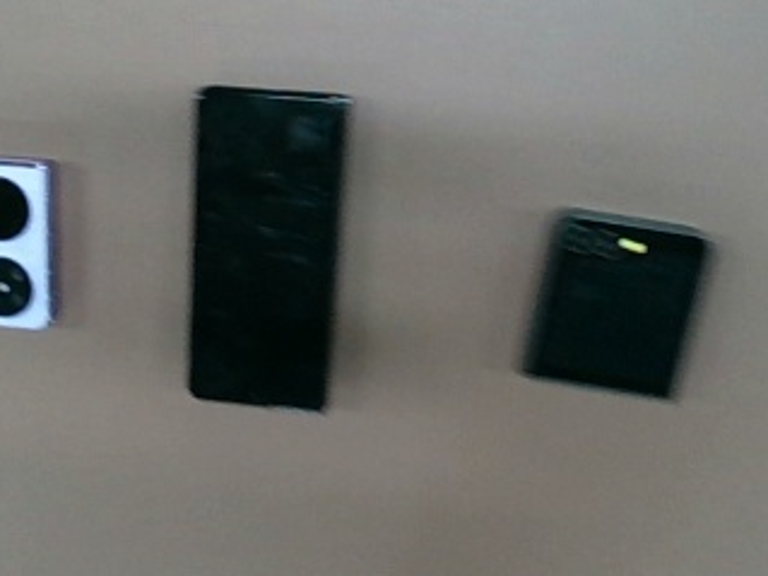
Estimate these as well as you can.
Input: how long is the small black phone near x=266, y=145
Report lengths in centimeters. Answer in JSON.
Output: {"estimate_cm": 15.5}
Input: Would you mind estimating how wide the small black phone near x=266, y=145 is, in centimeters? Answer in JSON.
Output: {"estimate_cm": 7.0}
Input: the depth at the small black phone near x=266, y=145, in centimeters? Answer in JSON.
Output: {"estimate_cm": 43.0}
